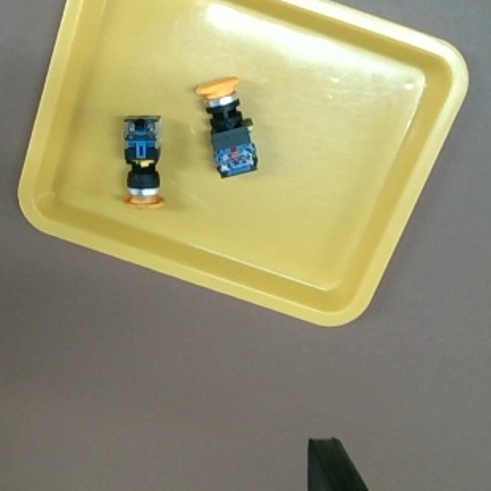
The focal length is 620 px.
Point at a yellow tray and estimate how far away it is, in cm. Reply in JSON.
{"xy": [352, 95], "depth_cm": 52.4}
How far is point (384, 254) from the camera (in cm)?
53.5
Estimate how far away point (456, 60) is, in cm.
48.5
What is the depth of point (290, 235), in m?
0.565
